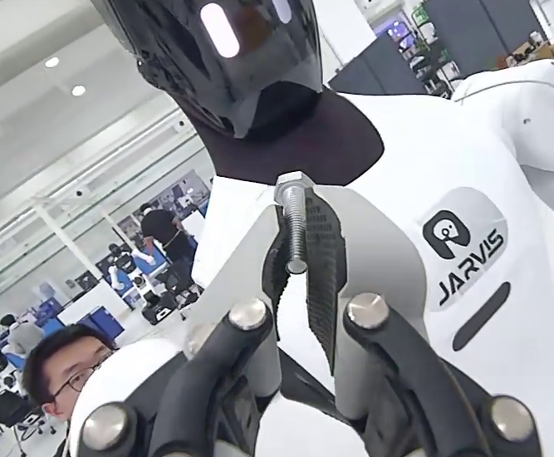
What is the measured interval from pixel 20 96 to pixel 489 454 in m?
5.682

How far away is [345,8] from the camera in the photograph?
3941mm

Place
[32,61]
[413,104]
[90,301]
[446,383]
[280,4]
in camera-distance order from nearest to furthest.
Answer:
[446,383] → [280,4] → [413,104] → [32,61] → [90,301]

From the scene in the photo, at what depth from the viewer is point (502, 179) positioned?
287mm

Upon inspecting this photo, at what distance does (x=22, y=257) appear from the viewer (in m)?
5.546

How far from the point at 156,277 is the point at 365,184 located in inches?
178.09

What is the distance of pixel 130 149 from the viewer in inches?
221.11

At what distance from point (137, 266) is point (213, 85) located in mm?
4913

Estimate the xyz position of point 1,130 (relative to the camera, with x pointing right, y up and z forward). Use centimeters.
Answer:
(-348.2, 121.9, 530.4)

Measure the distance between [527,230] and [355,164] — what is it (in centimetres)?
14.3

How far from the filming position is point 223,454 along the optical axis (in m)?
0.064

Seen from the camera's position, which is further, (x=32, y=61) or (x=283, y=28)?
(x=32, y=61)

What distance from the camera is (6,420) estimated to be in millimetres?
4489

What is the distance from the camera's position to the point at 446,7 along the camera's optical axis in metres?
2.744

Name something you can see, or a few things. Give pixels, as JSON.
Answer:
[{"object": "threaded steel bolt", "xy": [295, 228]}]

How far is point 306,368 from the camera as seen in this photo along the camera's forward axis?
28.9 centimetres

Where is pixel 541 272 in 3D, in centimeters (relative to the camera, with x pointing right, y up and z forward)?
(21.5, -3.9, 30.3)

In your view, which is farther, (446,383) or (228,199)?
(228,199)
